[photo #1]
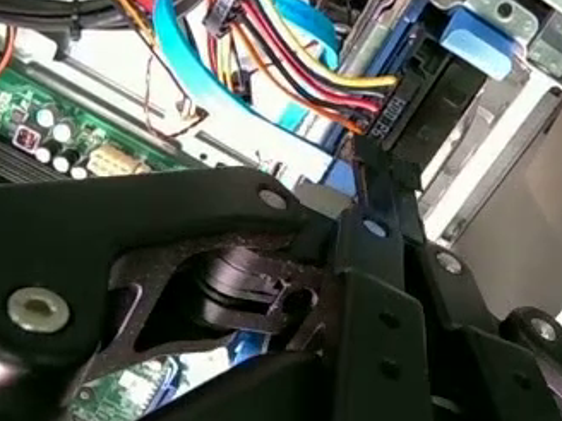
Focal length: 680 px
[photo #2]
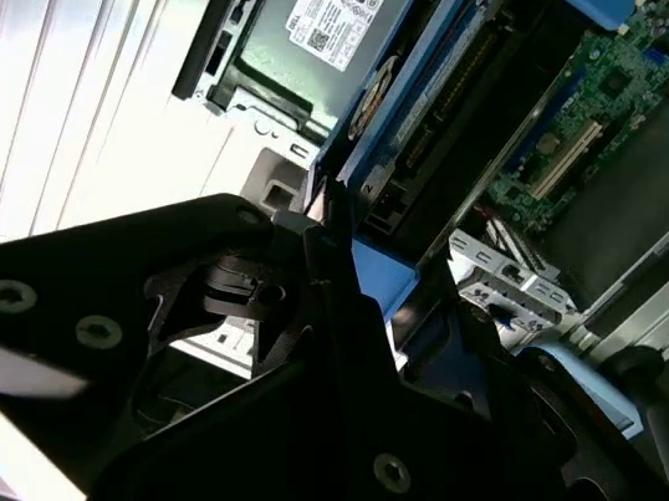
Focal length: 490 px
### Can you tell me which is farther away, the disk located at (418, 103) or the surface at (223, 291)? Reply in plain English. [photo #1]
The disk located at (418, 103), it's more distant.

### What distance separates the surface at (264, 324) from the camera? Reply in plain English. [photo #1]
Its depth is about 4.5 in.

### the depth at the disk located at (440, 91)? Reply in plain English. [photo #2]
Estimated at 5.0 in.

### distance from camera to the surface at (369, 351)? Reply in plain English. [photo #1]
It's roughly 3.3 in from the lens.

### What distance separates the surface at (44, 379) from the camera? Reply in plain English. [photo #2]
Depth: 2.4 in.

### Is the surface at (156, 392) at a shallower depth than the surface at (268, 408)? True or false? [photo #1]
False

